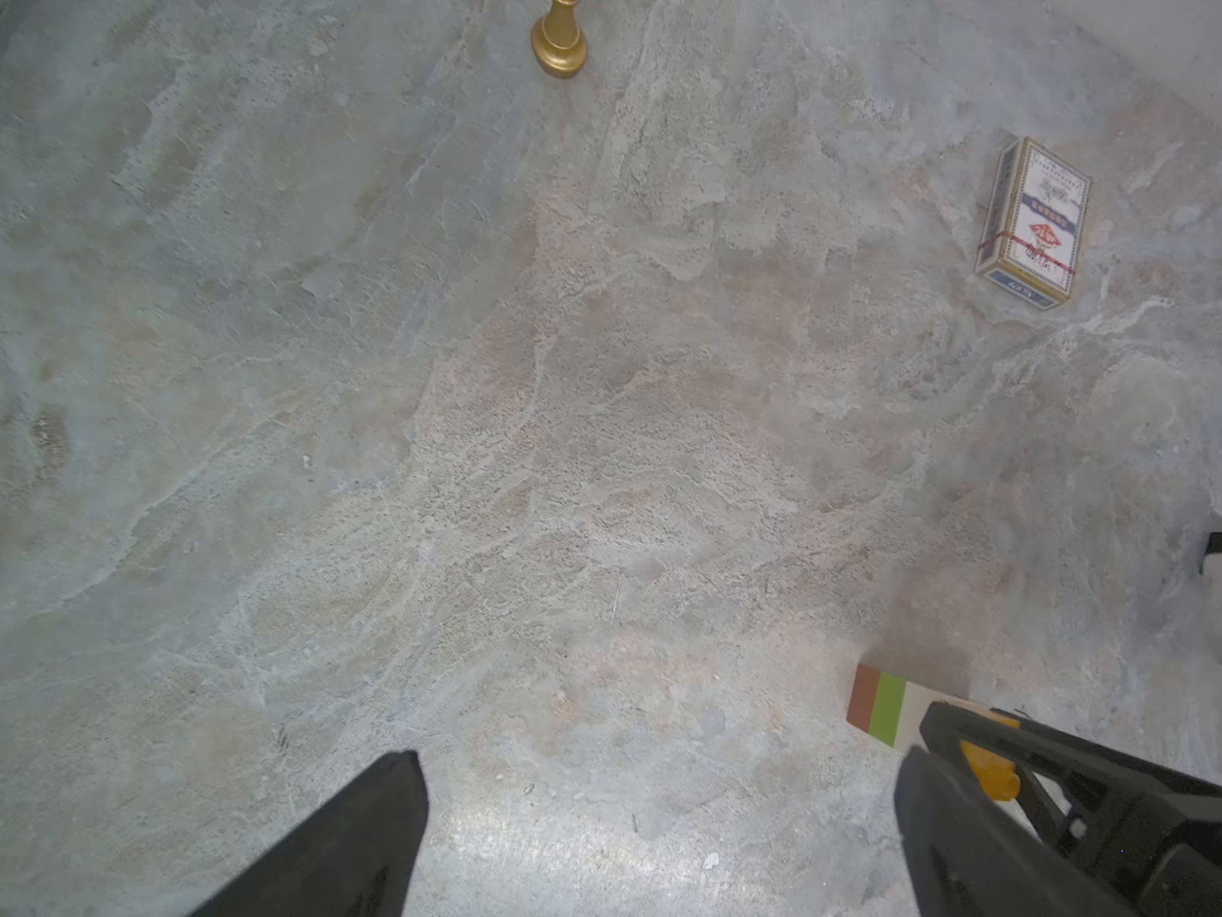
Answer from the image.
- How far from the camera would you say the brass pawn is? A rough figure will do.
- 10 inches
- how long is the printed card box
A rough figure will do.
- 4 inches
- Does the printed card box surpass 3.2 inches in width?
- no
